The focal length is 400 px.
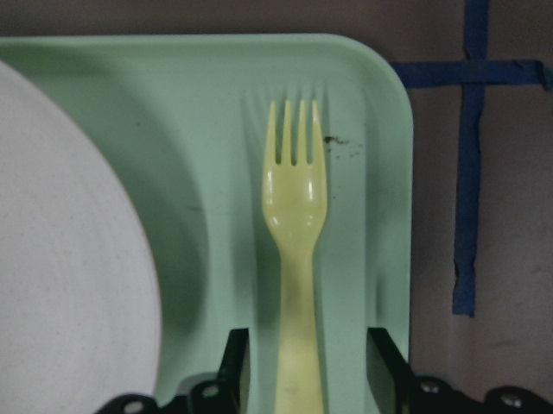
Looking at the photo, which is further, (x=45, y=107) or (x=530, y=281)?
(x=530, y=281)

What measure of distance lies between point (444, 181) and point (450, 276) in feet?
0.135

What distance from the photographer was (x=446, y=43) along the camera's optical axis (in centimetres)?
16.0

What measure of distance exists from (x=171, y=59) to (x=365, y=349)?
142mm

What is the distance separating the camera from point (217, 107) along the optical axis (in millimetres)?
155

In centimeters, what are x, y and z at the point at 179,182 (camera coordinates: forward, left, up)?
(15.7, 3.9, 1.0)

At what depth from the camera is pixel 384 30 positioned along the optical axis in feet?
0.518

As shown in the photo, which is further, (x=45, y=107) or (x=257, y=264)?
(x=257, y=264)

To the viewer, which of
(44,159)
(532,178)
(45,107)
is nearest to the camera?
(45,107)

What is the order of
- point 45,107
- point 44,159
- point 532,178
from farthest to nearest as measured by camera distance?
point 532,178
point 44,159
point 45,107

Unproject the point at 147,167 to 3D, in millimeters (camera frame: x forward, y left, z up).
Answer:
(155, 50, 16)

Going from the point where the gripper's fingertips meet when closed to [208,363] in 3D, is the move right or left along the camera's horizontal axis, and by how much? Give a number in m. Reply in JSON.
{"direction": "left", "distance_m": 0.041}

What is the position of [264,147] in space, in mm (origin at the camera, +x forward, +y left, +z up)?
(158, 5, 24)

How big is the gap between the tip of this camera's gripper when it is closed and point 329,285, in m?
0.028

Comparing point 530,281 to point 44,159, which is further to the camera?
point 530,281

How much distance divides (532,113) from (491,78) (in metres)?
0.024

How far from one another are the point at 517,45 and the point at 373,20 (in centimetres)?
6.0

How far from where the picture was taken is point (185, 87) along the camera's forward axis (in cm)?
15.2

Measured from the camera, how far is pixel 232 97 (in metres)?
0.155

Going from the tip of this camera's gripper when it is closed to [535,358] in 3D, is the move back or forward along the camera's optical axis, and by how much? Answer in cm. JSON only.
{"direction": "forward", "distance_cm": 2.1}

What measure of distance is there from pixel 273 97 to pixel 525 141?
0.353 feet

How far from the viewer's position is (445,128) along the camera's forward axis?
0.541 feet

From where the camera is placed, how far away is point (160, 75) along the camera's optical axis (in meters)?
0.151

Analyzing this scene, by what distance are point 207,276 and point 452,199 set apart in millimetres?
107

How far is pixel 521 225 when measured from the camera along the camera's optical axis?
0.172m

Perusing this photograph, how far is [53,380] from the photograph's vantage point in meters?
0.160

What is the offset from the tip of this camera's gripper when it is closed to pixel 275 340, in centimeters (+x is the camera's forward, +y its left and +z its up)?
(0.8, 1.3, 0.2)
